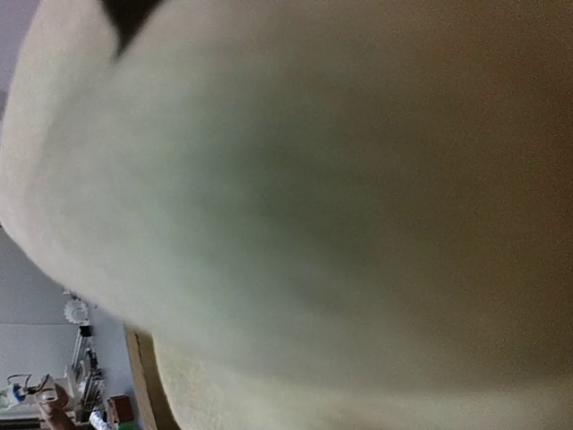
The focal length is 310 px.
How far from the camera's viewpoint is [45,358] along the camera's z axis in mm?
604

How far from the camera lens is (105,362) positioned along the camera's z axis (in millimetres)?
533

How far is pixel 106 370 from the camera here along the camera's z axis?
0.527 meters

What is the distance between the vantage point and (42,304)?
63.3 centimetres

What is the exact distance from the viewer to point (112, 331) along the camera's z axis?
50.4 cm
